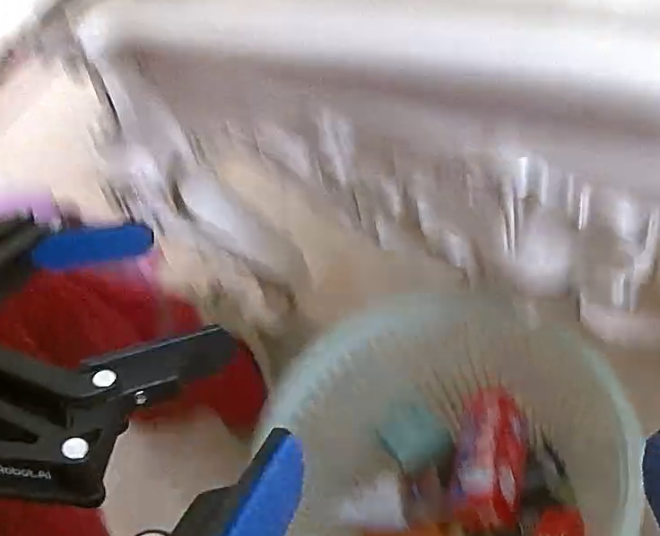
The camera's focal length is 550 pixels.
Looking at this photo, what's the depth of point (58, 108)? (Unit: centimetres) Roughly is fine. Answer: 175 centimetres.
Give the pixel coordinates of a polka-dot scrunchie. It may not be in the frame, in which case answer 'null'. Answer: null
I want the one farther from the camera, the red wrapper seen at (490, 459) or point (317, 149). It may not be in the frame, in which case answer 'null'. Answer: The red wrapper seen at (490, 459).
